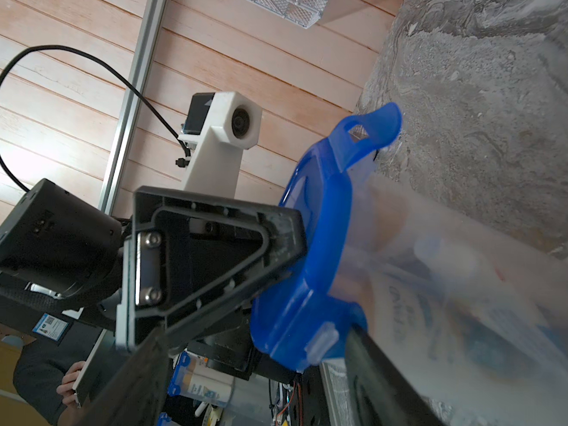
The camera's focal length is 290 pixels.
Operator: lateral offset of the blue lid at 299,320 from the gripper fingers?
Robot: 1.3 cm right
